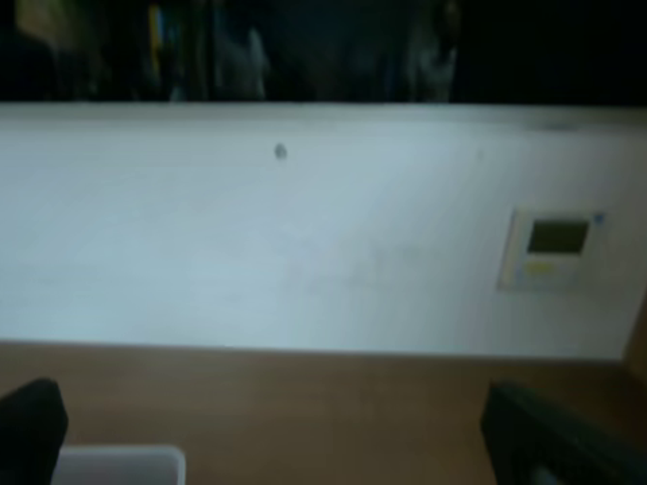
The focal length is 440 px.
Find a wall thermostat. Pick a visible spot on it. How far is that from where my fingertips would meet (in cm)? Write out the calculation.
Where the fingertips would meet: pixel (271, 401), depth ≈ 9.5 cm
Wall thermostat: pixel (550, 240), depth ≈ 61.6 cm
Forward = object depth - fingertip depth = 61.6 - 9.5 = 52.1 cm
Right of the fingertips ≈ 39.5 cm
Down from the fingertips ≈ -3.5 cm
Distance = √(forward² + right² + down²) = √(52.1² + 39.5² + (-3.5)²) = 65.5 cm
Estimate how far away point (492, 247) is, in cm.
63.2
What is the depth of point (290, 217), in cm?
63.8
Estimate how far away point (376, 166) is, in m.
0.602
